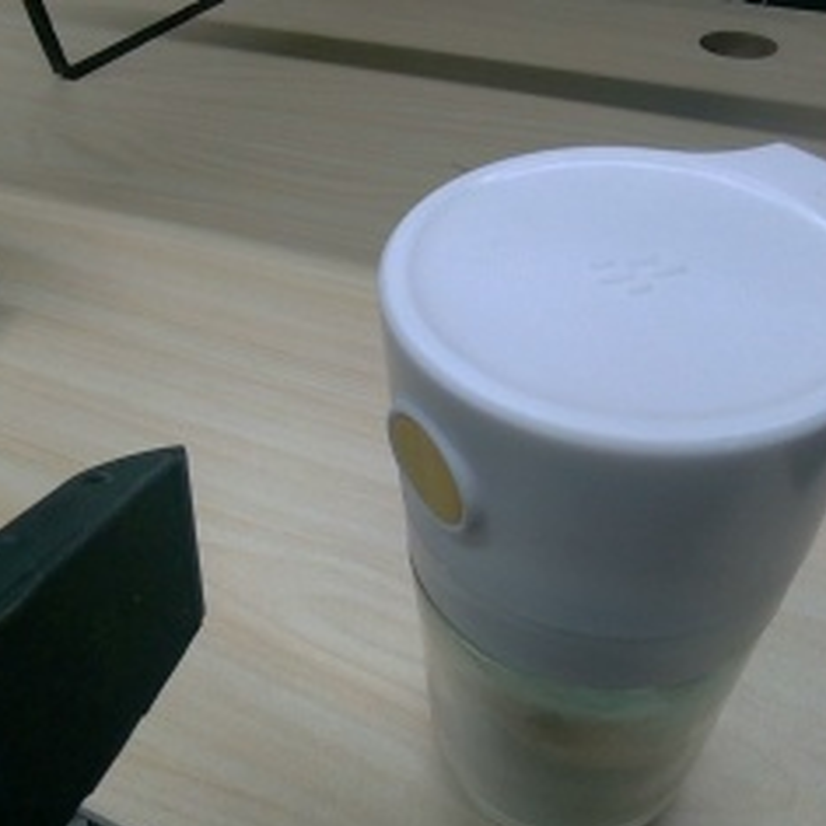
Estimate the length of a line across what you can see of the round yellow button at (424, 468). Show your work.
True size ≈ 1.6 cm
Edge pixels: (390, 416), (460, 521)
Size in pixels = √((460 - 390)² + (521 - 416)²) = 126 px
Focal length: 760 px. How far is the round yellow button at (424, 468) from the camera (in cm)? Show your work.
Depth = focal length · true size / size in pixels = 760 · 1.6 / 126 = 9.7 cm
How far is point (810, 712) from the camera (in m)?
0.201
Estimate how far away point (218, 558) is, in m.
0.234
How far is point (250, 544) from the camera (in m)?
0.238
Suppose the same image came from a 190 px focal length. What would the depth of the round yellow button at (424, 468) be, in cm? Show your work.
Depth = focal length · true size / size in pixels = 190 · 1.6 / 126 = 2.4 cm
